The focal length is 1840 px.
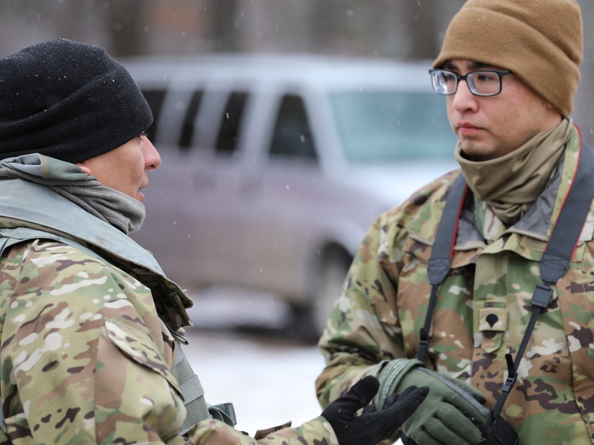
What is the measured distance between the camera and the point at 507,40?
17.2 ft

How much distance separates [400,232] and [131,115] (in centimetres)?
155

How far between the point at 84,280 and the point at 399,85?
1184 cm

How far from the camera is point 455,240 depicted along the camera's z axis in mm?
5375

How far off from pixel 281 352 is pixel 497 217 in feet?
32.0

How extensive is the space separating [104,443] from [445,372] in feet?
6.66

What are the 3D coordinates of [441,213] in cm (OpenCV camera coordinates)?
(44, -3, 556)

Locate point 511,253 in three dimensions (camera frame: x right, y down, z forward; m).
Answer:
(0.59, 0.09, 5.11)

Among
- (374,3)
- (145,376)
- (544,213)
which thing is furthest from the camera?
(374,3)

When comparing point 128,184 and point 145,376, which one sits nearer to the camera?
point 145,376

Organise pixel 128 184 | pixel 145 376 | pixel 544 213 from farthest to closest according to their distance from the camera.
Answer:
1. pixel 544 213
2. pixel 128 184
3. pixel 145 376

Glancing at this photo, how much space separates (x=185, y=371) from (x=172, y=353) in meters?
0.12

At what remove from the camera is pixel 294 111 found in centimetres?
1515

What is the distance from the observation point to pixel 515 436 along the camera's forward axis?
496 cm

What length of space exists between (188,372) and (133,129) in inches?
23.9

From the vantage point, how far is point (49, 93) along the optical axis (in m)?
3.99

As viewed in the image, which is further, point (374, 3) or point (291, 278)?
point (374, 3)

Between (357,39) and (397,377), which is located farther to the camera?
(357,39)

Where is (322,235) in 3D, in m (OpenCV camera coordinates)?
(0.20, 0.10, 14.41)

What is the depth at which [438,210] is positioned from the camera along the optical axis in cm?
559

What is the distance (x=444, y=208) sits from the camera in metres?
5.54

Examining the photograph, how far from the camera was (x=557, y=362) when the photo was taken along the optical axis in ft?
16.1

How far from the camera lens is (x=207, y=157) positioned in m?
16.5
